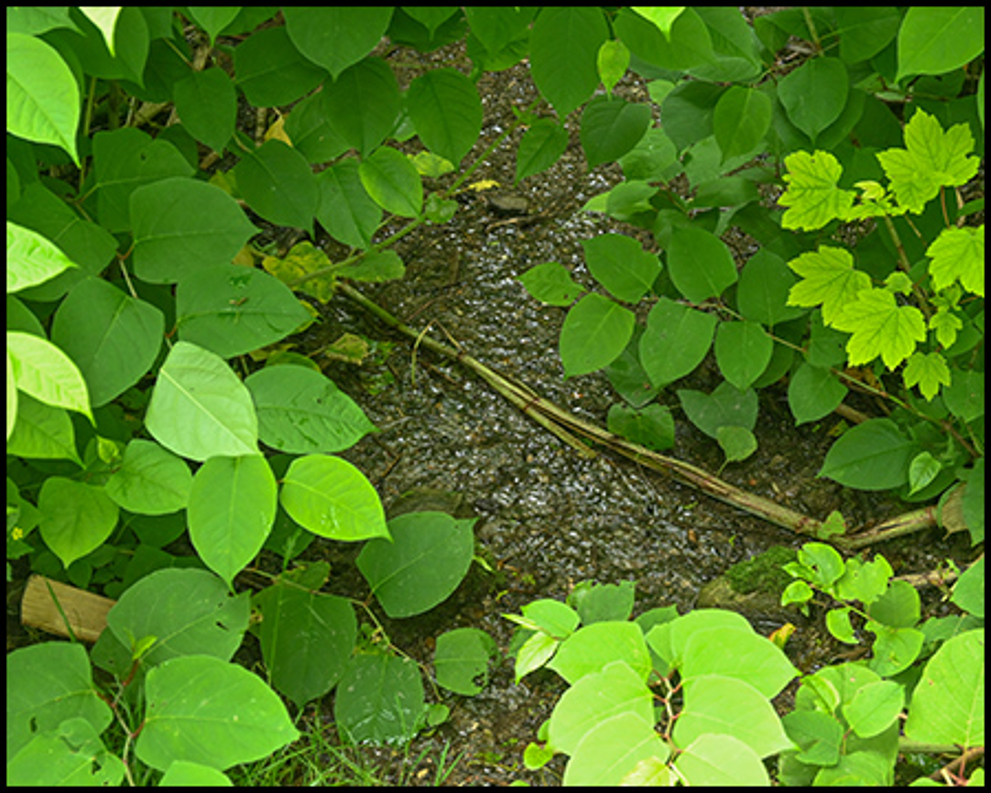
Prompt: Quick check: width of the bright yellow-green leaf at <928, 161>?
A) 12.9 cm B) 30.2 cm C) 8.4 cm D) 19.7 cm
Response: C

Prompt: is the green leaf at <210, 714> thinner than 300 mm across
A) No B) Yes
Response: B

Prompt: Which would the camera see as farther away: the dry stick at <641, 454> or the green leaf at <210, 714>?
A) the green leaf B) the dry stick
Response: B

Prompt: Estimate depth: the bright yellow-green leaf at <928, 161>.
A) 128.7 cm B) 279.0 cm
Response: A

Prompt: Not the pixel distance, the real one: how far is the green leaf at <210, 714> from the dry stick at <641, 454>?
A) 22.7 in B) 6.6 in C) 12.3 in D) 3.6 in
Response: A

